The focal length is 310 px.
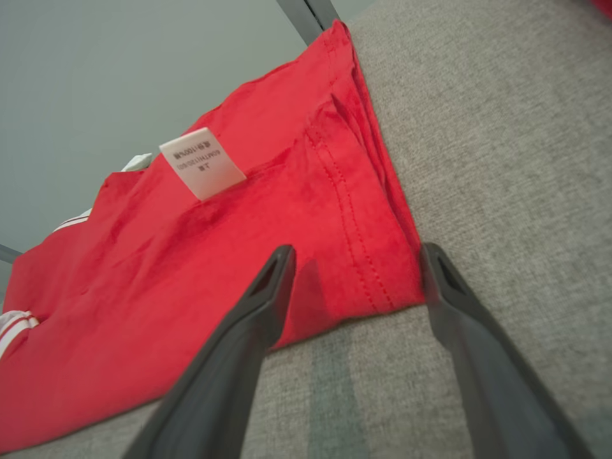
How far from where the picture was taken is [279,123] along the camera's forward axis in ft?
0.62

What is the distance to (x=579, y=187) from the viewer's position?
7.4 cm

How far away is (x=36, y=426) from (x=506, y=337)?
0.23 metres

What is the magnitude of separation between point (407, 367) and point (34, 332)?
0.25 m

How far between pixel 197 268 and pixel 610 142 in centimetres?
16.2

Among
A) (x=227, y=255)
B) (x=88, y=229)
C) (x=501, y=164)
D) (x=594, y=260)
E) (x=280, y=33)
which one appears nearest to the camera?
(x=594, y=260)

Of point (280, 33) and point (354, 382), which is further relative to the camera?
point (280, 33)

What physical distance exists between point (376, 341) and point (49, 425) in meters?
0.18

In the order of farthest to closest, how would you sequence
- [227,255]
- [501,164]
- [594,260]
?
[227,255]
[501,164]
[594,260]

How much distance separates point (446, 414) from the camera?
2.80 inches

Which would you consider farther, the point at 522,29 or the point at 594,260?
the point at 522,29

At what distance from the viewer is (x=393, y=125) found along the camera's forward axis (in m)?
0.13

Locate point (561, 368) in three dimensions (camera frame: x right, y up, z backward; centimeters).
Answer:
(5.6, -3.1, -6.1)

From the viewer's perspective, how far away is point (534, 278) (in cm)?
7.2

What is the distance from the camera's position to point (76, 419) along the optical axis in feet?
0.51

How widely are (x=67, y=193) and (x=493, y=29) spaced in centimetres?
83.5

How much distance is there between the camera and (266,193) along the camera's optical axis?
0.499 feet

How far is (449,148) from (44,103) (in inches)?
27.76

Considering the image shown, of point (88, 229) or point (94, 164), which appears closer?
point (88, 229)

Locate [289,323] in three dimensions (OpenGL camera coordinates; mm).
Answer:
(-5, -32, -107)

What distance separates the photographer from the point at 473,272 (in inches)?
3.20

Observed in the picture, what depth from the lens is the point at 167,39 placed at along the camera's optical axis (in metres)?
0.51

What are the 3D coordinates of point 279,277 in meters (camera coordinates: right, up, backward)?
(-0.007, -0.014, -0.091)
